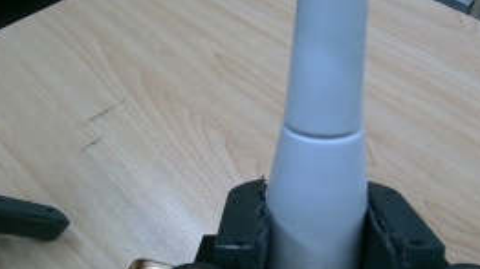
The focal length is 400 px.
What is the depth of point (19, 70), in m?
0.31
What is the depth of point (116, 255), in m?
0.22
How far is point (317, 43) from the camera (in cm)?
7.3
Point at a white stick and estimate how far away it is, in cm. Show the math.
Position in the image: (316, 200)
Opposite edges: (270, 187), (365, 189)
Size in pixels = √((365 − 270)² + (189 − 187)²) = 95 px
True size ≈ 2.1 cm
Distance = focal length × true size / size in pixels = 400 × 2.1 / 95 = 8.8 cm
